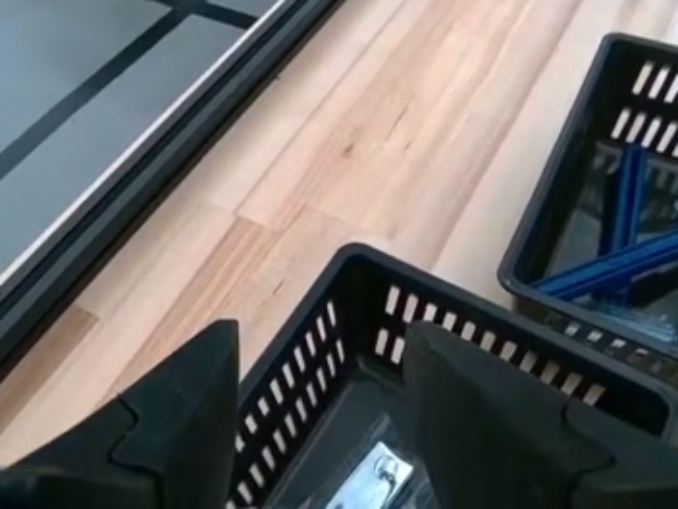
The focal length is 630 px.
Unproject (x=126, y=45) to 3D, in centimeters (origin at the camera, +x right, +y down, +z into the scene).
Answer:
(-66.0, -64.8, 185.9)

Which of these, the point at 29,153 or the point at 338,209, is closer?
the point at 338,209

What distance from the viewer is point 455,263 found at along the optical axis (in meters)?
0.286

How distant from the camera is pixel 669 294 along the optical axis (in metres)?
0.274

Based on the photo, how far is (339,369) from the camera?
0.243 meters

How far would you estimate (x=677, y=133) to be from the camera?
30.6 centimetres

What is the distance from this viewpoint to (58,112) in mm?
1679

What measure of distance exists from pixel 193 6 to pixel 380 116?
6.118ft

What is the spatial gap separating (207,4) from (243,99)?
1832 mm

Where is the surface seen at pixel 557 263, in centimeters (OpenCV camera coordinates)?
(9.3, 0.4, 28.0)

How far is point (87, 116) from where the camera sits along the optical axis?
5.466ft

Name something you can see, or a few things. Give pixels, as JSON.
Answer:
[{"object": "black mesh basket", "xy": [372, 398]}]

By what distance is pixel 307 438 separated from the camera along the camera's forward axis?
0.231 metres

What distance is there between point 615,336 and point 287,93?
0.731ft

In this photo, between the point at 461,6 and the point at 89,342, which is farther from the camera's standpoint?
the point at 461,6

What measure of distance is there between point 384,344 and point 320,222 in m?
0.079

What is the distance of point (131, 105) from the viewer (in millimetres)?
1692

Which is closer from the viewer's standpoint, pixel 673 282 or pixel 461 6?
pixel 673 282
